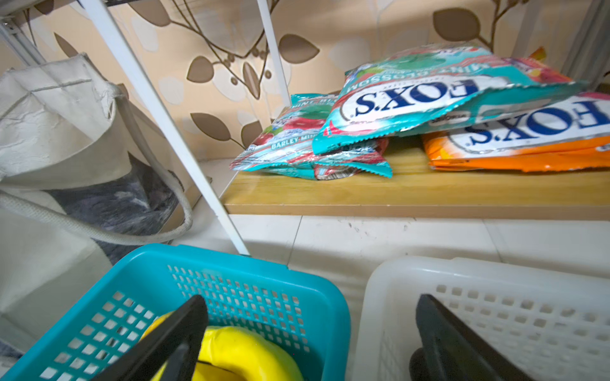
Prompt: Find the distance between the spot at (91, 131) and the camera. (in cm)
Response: 38.7

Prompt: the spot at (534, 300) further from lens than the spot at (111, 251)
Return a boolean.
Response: false

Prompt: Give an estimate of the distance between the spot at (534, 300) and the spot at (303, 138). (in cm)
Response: 19.3

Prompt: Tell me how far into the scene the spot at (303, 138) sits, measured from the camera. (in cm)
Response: 16.8

